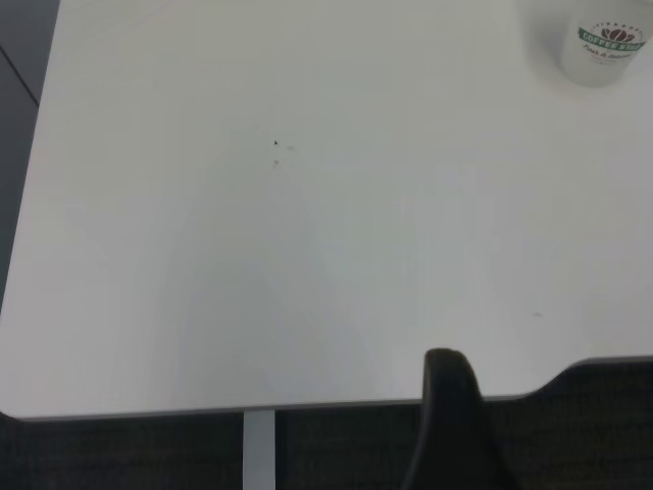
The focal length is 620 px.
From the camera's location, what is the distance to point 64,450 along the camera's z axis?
1.358m

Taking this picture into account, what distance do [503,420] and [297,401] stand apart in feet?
3.273

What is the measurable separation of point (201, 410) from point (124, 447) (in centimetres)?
99.6

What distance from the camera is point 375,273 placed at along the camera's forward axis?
1.675 ft

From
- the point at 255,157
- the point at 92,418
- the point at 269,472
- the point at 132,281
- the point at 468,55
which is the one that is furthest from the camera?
the point at 269,472

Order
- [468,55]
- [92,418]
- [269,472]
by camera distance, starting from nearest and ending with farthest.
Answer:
[92,418] → [468,55] → [269,472]

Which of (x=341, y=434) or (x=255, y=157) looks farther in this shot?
(x=341, y=434)

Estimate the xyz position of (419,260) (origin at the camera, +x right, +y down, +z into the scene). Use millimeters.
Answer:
(71, 7, 515)

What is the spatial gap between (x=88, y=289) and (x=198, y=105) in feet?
0.652

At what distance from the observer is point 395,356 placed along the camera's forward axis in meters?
0.480

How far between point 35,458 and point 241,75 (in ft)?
3.658

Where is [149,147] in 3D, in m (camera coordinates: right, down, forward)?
(-0.167, -0.095, 0.569)

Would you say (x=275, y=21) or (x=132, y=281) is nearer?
(x=132, y=281)

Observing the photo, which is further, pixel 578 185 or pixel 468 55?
pixel 468 55

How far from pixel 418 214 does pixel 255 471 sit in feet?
3.109

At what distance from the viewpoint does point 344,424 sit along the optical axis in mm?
1348

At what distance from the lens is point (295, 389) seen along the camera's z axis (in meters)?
0.471

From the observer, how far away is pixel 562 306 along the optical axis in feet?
1.624

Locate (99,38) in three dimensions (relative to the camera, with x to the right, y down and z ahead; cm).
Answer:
(-23.2, -21.3, 62.7)

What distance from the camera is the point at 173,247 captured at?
525mm

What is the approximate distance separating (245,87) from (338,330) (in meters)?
0.258

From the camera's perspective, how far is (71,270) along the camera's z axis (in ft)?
1.699

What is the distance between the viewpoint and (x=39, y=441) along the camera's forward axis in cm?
136.8
